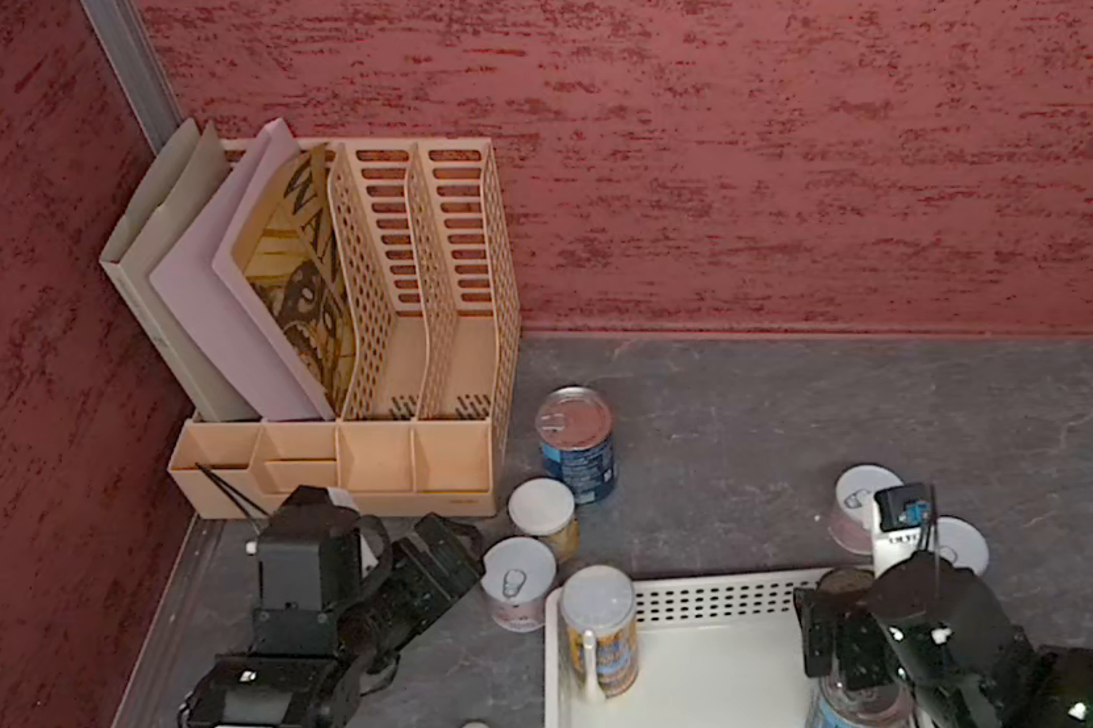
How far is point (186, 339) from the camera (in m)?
0.94
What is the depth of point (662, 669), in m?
0.94
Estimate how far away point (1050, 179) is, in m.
1.09
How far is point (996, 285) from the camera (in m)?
1.21
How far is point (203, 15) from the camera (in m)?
0.94
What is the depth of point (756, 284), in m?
1.21
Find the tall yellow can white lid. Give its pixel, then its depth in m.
(597, 598), 0.834 m
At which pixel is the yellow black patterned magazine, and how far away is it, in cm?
(299, 260), 101.4 cm
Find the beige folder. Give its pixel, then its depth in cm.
(195, 159), 96.6 cm
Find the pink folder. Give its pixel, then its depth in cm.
(207, 280), 88.1 cm
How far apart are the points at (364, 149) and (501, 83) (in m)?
0.18
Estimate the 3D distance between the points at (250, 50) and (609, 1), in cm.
37.2
